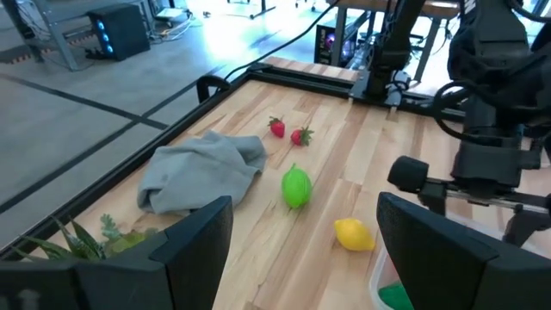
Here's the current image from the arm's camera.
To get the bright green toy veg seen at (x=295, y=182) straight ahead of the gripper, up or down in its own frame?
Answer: Down.
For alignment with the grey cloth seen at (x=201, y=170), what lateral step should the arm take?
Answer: Left: 5 in.
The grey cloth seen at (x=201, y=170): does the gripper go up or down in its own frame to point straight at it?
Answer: Down.
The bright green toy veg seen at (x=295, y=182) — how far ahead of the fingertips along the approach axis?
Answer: About 12 in.
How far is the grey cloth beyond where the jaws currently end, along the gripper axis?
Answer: About 13 in.
